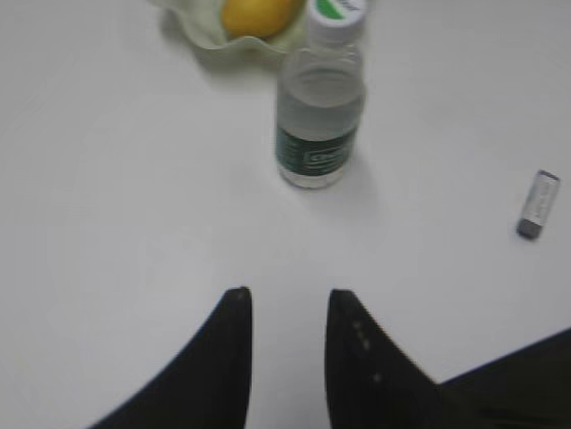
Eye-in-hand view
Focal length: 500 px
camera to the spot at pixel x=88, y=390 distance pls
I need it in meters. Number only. 0.335
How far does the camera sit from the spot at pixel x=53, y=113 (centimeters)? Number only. 42.6
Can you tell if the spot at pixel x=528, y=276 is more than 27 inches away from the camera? No
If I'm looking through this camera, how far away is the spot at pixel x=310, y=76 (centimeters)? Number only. 29.2
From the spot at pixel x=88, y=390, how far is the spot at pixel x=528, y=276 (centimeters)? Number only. 31.5
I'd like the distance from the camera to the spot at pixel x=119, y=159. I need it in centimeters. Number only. 40.8
